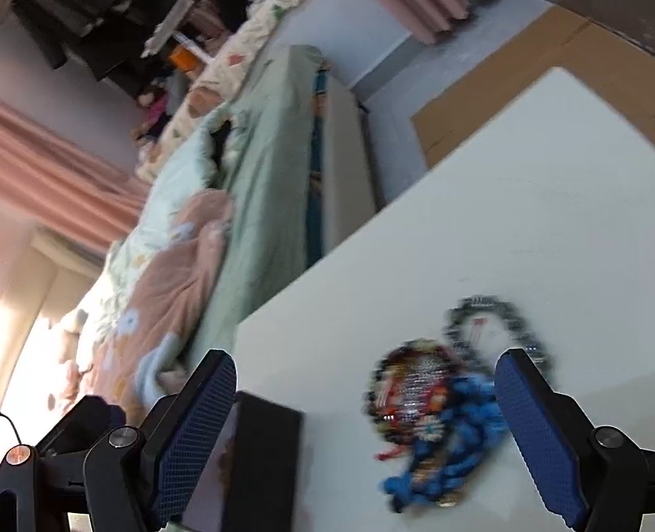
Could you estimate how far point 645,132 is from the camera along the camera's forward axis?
22.88 inches

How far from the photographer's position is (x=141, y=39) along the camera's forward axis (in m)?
2.019

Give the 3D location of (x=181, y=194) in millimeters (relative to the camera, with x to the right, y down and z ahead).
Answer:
(-365, -172, 944)

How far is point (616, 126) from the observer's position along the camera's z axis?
7.33 inches

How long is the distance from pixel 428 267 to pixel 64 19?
7.876 ft

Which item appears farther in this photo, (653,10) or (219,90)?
(219,90)

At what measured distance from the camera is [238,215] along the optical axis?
75.3cm

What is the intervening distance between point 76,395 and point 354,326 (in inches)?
62.65

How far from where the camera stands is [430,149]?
116.0 cm

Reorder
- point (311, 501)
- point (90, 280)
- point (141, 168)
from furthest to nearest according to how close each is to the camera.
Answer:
point (90, 280) → point (141, 168) → point (311, 501)

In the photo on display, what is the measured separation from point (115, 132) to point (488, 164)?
252.6cm

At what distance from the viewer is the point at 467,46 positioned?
4.226 ft

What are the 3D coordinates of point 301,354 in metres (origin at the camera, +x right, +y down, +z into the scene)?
(-0.024, 0.078, 0.353)

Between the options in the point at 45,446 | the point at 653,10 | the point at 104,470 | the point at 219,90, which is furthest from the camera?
the point at 219,90

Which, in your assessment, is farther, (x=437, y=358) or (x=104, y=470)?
(x=437, y=358)

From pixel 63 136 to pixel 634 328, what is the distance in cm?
250.9

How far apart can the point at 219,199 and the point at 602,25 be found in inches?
43.28

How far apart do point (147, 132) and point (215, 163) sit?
1.651m

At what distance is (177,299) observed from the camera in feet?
2.193

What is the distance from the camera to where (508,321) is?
7.91 inches

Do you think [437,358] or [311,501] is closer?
[437,358]

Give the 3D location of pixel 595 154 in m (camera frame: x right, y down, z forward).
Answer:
(0.158, -0.066, 0.194)

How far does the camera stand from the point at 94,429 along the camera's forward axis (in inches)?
5.93
